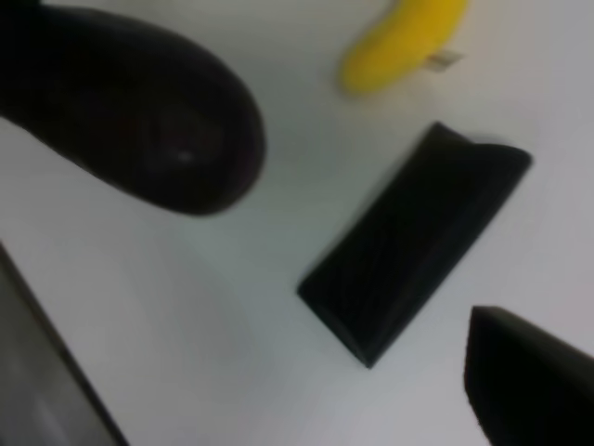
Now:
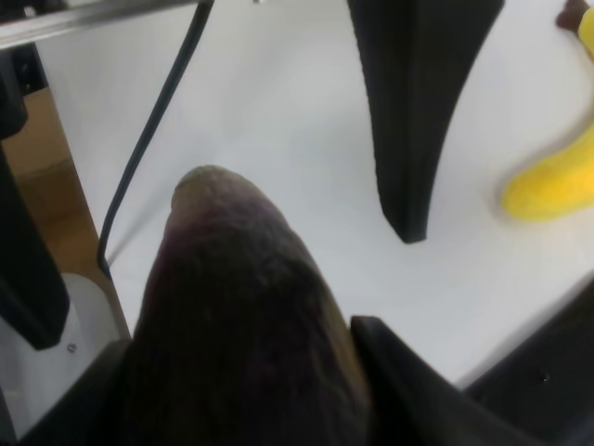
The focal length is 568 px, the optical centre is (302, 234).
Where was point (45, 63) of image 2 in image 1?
out of view
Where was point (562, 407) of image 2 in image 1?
[430, 239]
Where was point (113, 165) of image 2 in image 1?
out of view
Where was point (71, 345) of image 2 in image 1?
out of view
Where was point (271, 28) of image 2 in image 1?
out of view
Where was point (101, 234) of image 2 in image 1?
out of view
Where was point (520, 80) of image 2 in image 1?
out of view
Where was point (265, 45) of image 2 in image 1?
out of view
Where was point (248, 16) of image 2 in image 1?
out of view
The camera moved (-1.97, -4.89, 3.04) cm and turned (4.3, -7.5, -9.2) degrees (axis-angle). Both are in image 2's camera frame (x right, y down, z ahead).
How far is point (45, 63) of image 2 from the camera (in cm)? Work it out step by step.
Same point in image 1: out of view, so can't triangulate
Depth ≈ 45.6 cm
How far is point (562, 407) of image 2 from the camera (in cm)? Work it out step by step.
Same point in image 1: (430, 239)
Lens distortion: small
Without the rotation = (430, 239) rotated by (-4.3, 7.5, 9.2) degrees = (505, 310)
Parallax in y = 310 - 407 = -97 px
Pixels from centre = 310 - 234 = 76 px
Depth = (focal length × move down - pixels from centre × move ahead) / parallax = (568 × (-4.89) - 76 × 3.04) / (-97) = (-2777.52 - 231.04) / (-97) = -3008.56 / (-97) = 31.0 cm
